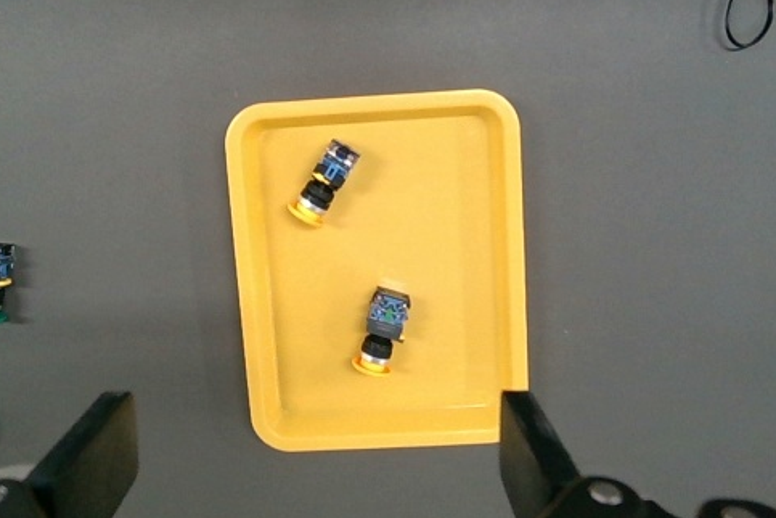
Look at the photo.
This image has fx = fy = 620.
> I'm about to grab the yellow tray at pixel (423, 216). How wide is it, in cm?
26.5 cm
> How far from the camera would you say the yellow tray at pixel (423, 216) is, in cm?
59.6 cm
